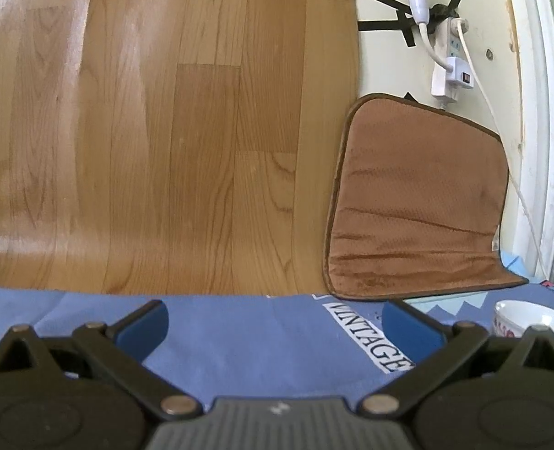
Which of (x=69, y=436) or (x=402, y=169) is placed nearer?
(x=69, y=436)

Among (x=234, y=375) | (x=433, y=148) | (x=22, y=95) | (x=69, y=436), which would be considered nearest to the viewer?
(x=69, y=436)

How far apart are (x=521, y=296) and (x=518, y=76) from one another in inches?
19.34

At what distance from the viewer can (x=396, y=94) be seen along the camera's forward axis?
1.646 ft

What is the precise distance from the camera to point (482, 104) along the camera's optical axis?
0.543m

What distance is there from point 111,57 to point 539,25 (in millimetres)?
856

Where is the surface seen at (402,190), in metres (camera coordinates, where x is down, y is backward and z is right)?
(-0.053, -0.504, 0.195)

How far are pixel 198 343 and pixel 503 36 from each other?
0.806m

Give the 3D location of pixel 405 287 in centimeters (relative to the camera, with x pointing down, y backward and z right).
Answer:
(8.8, -45.3, 18.2)

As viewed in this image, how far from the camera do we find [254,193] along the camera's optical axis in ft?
1.580

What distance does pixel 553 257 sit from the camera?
0.546 metres

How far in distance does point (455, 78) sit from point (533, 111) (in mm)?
277

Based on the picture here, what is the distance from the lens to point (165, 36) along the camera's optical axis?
16.12 inches

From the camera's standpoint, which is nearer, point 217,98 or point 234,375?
point 234,375

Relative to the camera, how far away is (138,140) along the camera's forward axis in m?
0.434

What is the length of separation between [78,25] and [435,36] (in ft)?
1.892

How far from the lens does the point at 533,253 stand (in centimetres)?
57.7

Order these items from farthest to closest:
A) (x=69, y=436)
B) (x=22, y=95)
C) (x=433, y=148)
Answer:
(x=433, y=148) → (x=22, y=95) → (x=69, y=436)

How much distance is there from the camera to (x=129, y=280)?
1.398ft

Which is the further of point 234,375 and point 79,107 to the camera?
point 79,107

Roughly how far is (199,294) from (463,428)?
410 mm

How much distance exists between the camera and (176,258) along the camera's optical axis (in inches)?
18.15

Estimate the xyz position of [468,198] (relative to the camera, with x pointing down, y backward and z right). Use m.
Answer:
(-0.047, -0.534, 0.339)
